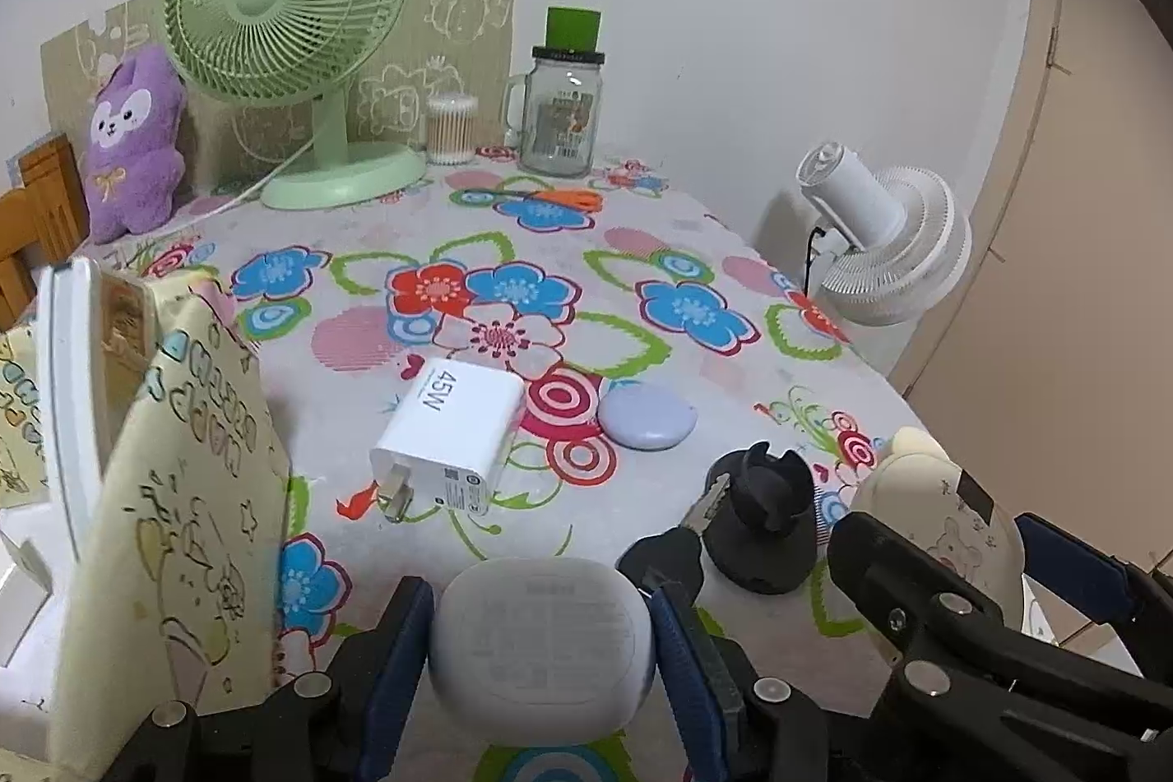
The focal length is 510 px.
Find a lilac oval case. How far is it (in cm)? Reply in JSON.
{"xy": [648, 417], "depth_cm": 22.4}
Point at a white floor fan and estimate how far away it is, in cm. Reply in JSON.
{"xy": [886, 247], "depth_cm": 54.4}
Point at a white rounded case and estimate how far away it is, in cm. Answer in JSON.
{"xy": [541, 645], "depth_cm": 10.2}
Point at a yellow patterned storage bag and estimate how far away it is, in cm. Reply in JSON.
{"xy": [178, 529], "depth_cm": 9.2}
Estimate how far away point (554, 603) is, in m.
0.11
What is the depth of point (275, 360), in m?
0.24
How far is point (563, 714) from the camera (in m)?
0.09
